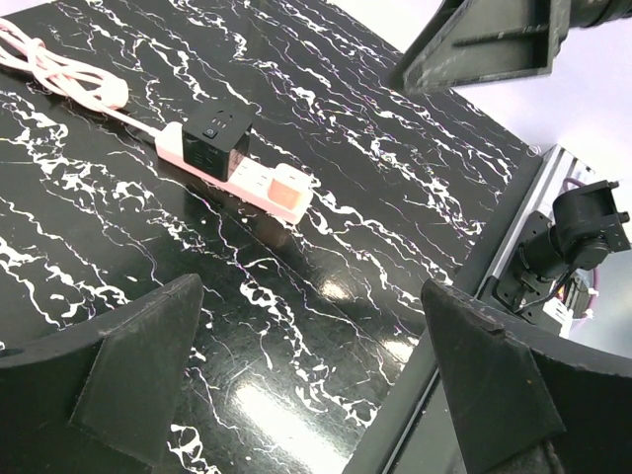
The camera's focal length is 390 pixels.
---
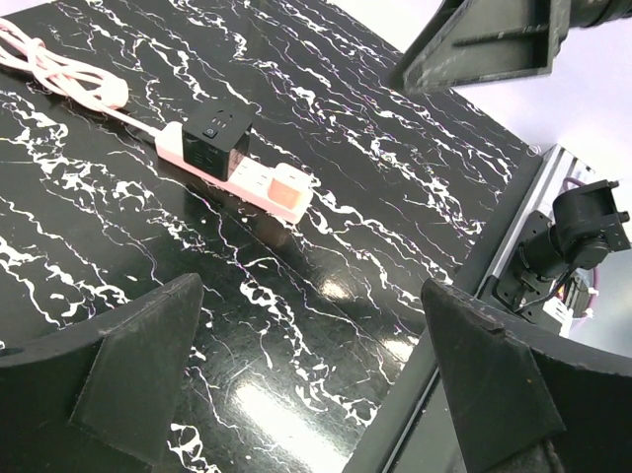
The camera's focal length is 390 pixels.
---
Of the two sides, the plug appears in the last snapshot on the left.
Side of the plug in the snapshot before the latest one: left.
